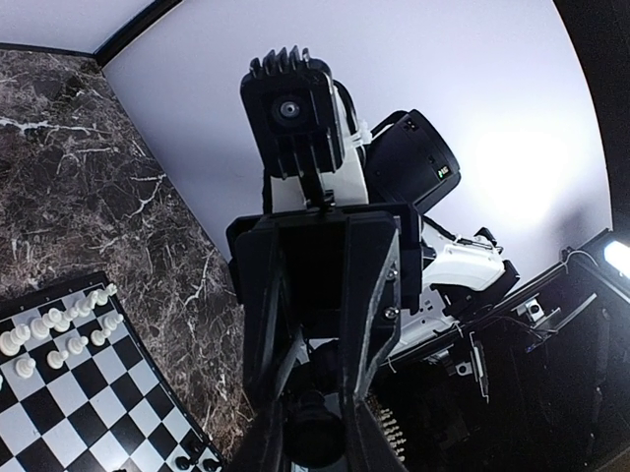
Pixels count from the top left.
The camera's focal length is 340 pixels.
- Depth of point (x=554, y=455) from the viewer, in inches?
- 107.2 inches
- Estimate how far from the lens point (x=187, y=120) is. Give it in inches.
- 25.3 inches
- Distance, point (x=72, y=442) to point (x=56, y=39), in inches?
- 24.4 inches
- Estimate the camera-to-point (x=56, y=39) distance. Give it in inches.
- 16.3 inches
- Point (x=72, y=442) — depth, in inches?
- 7.6 inches
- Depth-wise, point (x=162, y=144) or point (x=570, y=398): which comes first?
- point (x=162, y=144)
